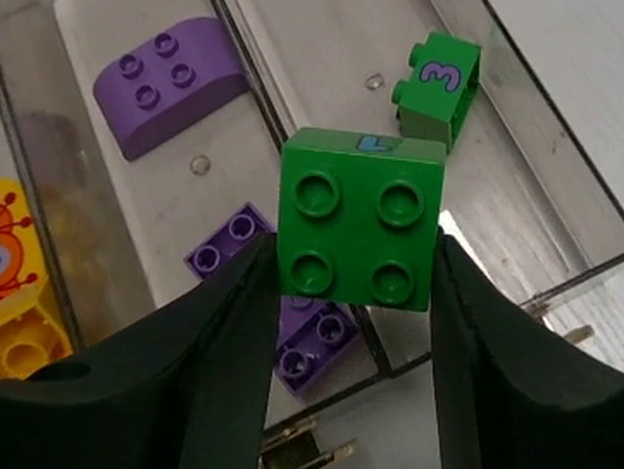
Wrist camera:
Query: Bucketing x into two bins where bin 0 is the right half, which does the purple lego at (x=164, y=87) fall in, column 1 or column 0?
Result: Column 1
Query: If a gradient fades the image to black at its bottom edge, which of the green lego at (x=359, y=192) or the purple lego at (x=164, y=87) would be dimmed more?
Result: The green lego
Query: Looking through the camera, which side of the green lego at (x=359, y=192) does the purple lego at (x=164, y=87) sit on, left or right?
Result: Left
Query: After a quarter turn clockwise of the image, which of the green lego at (x=359, y=192) or the purple lego at (x=164, y=87) lies closer to the right edge?
Result: The purple lego
